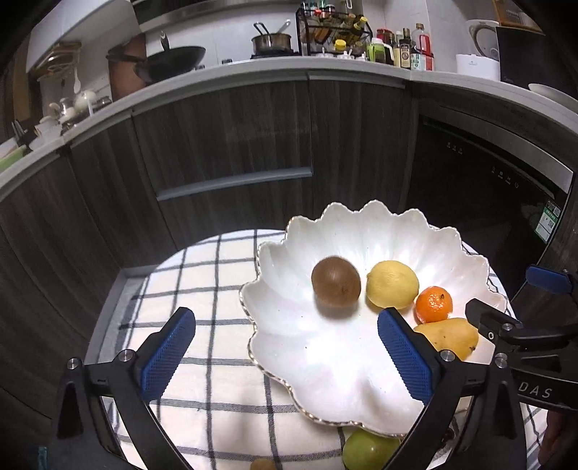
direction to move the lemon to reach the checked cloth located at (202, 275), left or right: left
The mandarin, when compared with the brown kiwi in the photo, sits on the right.
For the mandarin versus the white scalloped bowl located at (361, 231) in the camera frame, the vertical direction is down.
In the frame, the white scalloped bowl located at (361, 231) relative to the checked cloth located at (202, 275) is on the right.
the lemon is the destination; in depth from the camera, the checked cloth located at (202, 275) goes closer
